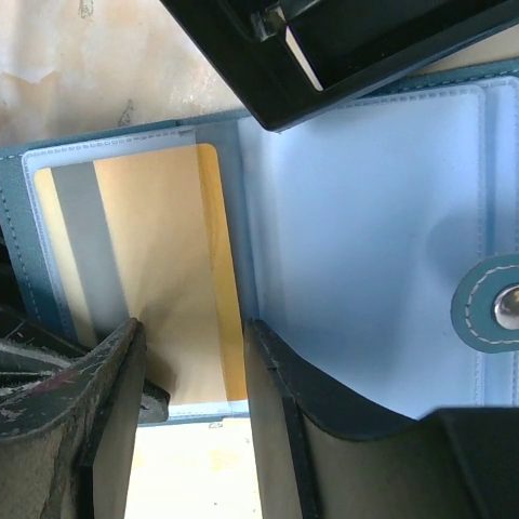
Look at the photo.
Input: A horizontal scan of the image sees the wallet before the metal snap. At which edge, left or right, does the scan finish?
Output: right
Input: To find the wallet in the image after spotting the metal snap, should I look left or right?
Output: left
